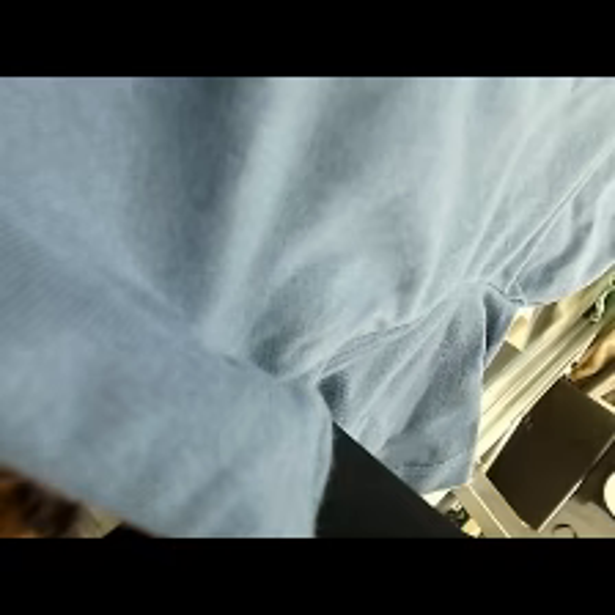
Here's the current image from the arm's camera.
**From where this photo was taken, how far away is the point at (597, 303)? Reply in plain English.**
From the viewpoint of this photo, the point at (597, 303) is 0.736 m away.

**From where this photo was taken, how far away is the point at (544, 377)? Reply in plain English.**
From the viewpoint of this photo, the point at (544, 377) is 0.634 m away.

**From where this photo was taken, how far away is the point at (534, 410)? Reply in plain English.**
From the viewpoint of this photo, the point at (534, 410) is 0.622 m away.

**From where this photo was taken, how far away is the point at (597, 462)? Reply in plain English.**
From the viewpoint of this photo, the point at (597, 462) is 0.595 m away.

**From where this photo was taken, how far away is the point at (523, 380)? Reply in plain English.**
From the viewpoint of this photo, the point at (523, 380) is 0.615 m away.

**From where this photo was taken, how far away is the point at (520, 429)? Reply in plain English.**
From the viewpoint of this photo, the point at (520, 429) is 0.625 m away.

